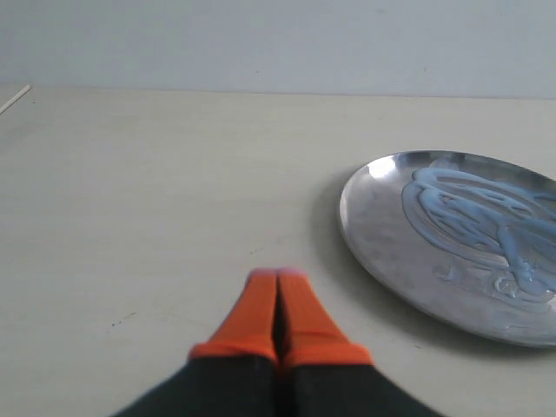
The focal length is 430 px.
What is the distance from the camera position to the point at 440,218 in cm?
41.2

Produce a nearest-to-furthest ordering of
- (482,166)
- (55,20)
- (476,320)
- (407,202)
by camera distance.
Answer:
(476,320)
(407,202)
(482,166)
(55,20)

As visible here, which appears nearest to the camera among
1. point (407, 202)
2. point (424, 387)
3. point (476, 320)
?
point (424, 387)

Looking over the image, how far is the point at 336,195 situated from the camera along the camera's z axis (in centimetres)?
44.0

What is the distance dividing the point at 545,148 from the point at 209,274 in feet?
1.459

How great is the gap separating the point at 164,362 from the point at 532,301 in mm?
277

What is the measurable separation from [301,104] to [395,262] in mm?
325

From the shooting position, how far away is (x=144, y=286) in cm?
33.6

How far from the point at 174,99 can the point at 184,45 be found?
3.04 inches

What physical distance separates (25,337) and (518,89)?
2.267ft

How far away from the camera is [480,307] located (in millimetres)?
326

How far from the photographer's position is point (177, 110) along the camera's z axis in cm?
59.3

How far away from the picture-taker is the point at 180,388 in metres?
0.064

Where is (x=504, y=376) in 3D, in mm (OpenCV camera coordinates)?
(149, 123, 283)

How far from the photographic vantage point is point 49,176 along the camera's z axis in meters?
0.454

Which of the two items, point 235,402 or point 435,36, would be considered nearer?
point 235,402

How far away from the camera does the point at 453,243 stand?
15.09 inches

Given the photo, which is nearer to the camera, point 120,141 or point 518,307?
point 518,307

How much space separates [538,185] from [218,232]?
1.102ft

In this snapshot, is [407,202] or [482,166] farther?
[482,166]

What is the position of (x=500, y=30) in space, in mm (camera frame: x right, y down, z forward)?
(313, -221, 604)

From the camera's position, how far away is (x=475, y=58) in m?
0.626

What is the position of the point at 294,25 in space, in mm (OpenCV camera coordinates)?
(26, -228, 599)
